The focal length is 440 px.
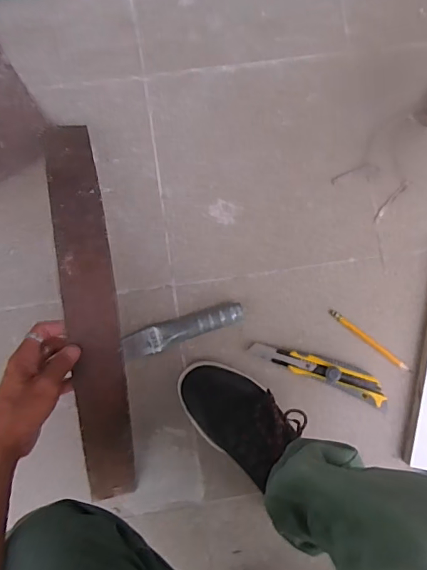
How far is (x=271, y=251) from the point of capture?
0.637 m

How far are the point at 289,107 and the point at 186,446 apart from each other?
50.6 centimetres

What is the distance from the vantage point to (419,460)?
0.605 m

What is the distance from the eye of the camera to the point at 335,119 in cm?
65.0

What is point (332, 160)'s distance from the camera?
64.4 centimetres

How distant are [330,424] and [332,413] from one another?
0.015m

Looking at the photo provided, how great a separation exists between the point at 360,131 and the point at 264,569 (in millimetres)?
631

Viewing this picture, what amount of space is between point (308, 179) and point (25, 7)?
0.471 m

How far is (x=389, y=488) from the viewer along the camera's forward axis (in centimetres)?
26.9

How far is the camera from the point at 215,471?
0.613 metres

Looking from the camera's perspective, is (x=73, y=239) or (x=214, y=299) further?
(x=214, y=299)

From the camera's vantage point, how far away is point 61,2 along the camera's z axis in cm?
63.8

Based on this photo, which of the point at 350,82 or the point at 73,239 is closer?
the point at 73,239

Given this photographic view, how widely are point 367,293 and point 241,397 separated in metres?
0.236

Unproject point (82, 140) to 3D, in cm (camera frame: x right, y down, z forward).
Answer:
(-16.6, -18.4, 56.6)

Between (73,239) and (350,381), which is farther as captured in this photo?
(350,381)

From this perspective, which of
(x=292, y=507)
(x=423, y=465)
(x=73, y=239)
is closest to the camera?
(x=292, y=507)

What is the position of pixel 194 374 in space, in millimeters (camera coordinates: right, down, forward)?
(-25, 119, 592)

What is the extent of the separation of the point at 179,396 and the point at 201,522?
0.578 feet

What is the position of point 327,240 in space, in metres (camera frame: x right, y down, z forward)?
(0.162, -0.064, 0.635)

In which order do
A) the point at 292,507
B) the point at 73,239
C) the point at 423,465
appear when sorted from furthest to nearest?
the point at 423,465
the point at 73,239
the point at 292,507

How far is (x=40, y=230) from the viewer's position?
2.067 ft

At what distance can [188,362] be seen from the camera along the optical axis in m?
0.620
